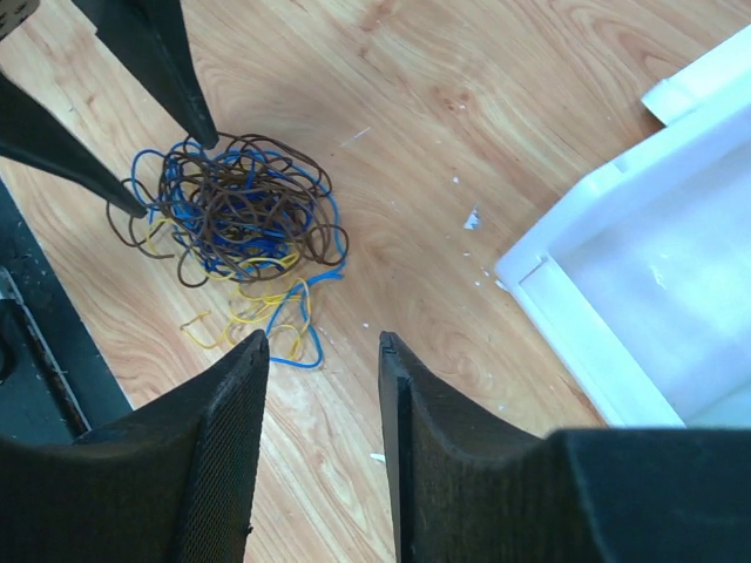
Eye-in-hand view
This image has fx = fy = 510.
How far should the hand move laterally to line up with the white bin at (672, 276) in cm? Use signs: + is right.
17.7
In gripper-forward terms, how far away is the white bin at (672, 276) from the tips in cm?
9.0
